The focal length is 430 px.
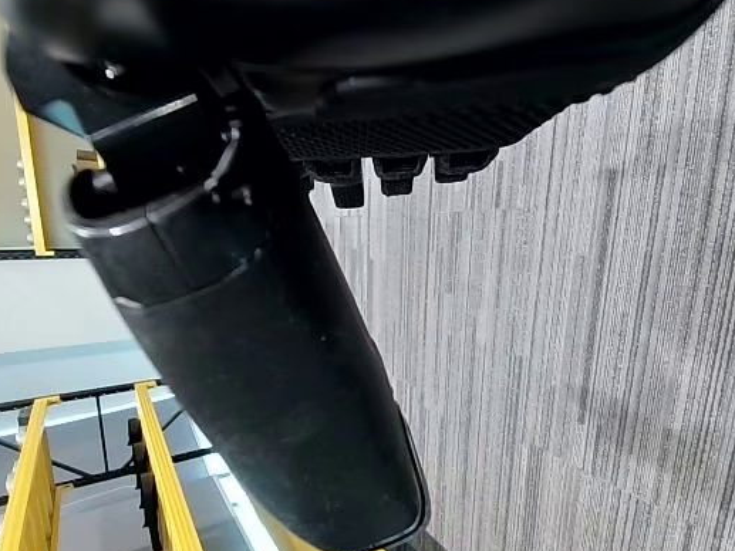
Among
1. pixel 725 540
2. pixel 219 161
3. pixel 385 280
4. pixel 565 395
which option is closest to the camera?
pixel 219 161

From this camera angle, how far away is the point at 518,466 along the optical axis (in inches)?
32.89

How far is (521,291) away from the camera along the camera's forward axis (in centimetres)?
82.9

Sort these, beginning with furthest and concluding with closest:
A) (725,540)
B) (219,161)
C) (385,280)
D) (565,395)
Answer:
(385,280), (565,395), (725,540), (219,161)

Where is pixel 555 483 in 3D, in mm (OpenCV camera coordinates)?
(341, 378, 765)

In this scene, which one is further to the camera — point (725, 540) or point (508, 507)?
point (508, 507)

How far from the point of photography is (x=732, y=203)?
0.544m

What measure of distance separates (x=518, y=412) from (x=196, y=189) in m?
0.890

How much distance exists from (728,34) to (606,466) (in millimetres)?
614

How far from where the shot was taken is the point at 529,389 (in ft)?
2.663

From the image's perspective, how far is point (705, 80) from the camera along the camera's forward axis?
0.572 metres

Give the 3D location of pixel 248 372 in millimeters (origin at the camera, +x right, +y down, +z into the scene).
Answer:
(-17, 14, 60)

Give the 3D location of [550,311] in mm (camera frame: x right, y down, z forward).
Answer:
(325, 65, 772)

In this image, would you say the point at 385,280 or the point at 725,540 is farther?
the point at 385,280

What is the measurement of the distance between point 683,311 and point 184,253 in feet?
2.304

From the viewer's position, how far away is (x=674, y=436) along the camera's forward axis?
598 mm

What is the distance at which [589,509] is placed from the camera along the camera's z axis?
2.323 feet

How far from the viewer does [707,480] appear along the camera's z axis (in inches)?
22.22

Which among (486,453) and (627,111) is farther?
(486,453)

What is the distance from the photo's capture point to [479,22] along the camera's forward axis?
0.156 feet

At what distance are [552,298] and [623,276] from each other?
12.8 centimetres

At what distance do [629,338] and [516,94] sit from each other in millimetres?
713

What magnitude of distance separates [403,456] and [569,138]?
30.88 inches
